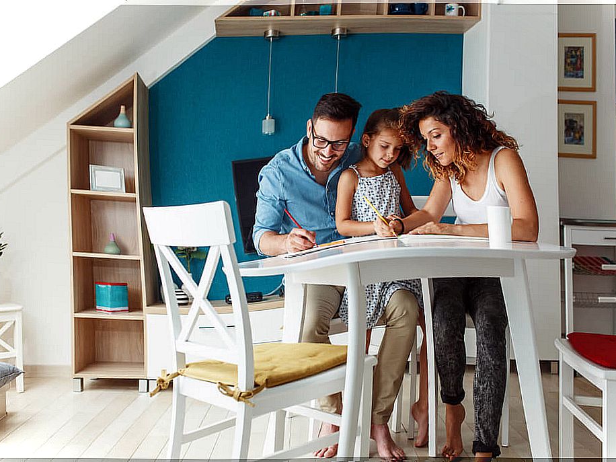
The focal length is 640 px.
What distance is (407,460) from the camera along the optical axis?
2.19m

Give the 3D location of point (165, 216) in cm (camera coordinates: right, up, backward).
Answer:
(-35, 3, -158)

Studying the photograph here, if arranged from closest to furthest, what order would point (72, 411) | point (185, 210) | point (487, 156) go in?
point (185, 210) → point (487, 156) → point (72, 411)

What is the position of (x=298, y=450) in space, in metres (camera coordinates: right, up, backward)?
(-0.02, -0.55, -1.61)

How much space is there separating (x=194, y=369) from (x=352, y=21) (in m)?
2.86

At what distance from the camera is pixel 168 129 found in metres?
4.00

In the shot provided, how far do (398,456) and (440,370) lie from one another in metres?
0.32

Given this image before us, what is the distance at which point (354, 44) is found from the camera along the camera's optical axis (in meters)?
4.11

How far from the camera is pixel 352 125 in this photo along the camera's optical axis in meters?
2.37

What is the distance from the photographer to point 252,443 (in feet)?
8.04

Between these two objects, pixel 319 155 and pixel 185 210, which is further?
pixel 319 155

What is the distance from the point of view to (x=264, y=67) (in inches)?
160

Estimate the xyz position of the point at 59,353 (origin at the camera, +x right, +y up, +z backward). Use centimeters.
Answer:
(-146, -72, -377)

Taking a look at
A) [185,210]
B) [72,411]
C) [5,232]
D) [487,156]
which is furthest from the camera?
[5,232]

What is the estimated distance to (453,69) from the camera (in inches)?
162

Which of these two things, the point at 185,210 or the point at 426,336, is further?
the point at 426,336

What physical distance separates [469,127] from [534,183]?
1.73 m

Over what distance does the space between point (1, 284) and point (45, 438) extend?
1.53 m

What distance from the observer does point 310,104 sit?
4.09m

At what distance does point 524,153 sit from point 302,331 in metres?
2.22

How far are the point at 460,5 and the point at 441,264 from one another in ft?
9.07

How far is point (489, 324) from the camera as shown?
6.68ft

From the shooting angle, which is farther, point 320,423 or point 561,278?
point 561,278
